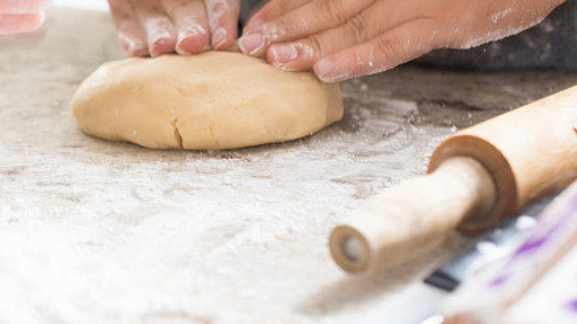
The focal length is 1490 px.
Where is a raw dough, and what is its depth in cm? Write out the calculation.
Pixel: (202, 101)
Endpoints: (74, 101), (341, 104)
Span in the image = √((341 - 74)² + (104 - 101)²) = 267 px
True span ≈ 15.5 cm
Distance = focal length · true span / span in the image = 1490 · 15.5 / 267 = 86.5 cm
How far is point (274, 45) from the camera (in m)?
0.889
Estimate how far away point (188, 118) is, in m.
0.855
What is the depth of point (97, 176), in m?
0.826
